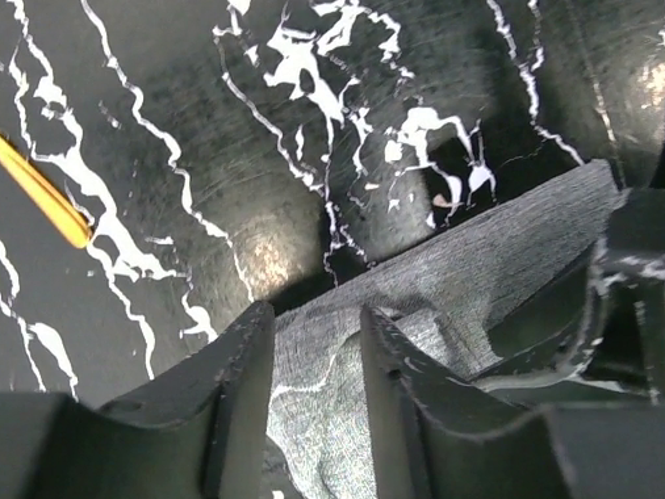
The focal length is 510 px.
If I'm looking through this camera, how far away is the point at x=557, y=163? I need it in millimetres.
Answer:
192 mm.
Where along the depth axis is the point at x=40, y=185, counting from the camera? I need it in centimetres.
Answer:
It's about 20.6 cm away.
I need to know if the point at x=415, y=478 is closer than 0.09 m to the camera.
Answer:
yes
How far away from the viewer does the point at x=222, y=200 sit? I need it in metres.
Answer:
0.204 m or so.
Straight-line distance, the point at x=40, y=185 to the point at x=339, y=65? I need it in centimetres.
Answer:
They're about 13.0 cm apart.
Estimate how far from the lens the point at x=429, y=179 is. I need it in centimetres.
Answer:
Its depth is about 19.6 cm.
